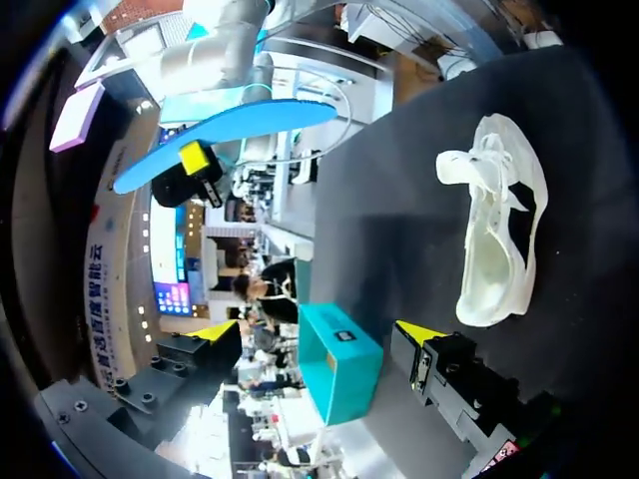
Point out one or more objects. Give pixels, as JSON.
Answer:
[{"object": "shoe", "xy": [498, 239]}]

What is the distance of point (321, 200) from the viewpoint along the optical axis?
0.984 meters

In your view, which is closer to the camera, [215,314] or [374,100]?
[374,100]

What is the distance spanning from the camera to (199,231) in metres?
5.709

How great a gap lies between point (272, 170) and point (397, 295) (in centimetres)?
326.3

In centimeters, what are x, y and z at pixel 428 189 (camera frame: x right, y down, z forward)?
(22.6, -11.3, 37.8)

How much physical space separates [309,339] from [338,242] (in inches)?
16.54

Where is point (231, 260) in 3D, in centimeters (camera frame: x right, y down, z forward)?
(-274.9, 52.3, 630.5)

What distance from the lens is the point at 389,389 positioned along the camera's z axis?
1.439ft

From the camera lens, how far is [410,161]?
1.393 feet

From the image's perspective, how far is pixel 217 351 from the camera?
0.076 meters

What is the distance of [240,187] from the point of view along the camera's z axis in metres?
2.641

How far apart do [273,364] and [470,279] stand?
17.234 feet

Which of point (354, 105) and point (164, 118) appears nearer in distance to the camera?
point (164, 118)

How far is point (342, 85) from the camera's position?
2.368 metres

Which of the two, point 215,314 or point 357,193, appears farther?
point 215,314

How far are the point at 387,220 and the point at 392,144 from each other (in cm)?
20.2

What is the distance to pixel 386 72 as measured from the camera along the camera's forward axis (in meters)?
1.409
